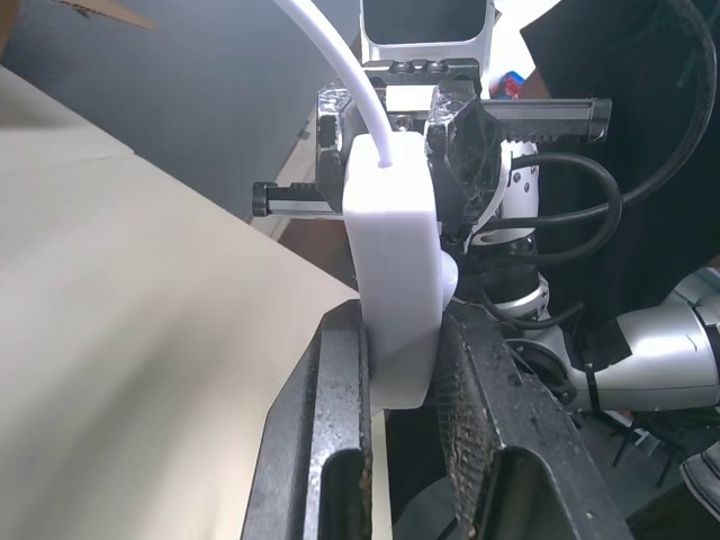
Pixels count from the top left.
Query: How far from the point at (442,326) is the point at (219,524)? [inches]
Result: Straight line: 8.0 in.
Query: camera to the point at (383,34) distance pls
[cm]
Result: The depth is 15.7 cm.
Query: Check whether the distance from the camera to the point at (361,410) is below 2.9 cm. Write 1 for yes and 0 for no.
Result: 0
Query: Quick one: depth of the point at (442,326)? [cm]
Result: The camera is 8.3 cm from the point at (442,326).
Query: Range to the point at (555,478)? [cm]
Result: The depth is 5.6 cm.
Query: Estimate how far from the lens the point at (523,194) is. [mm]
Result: Around 258 mm.
